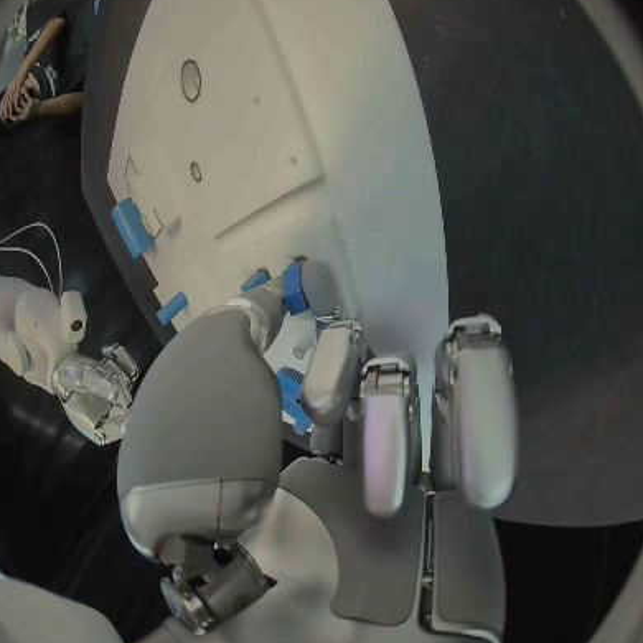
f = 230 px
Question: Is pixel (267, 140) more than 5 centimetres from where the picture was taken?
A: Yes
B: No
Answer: A

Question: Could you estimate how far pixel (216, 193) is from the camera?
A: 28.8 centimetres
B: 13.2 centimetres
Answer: B

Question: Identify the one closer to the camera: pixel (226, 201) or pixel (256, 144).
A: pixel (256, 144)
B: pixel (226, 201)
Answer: A

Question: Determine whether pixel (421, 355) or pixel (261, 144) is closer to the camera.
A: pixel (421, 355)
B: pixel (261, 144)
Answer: B

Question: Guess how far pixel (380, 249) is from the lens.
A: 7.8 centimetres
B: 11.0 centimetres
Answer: B

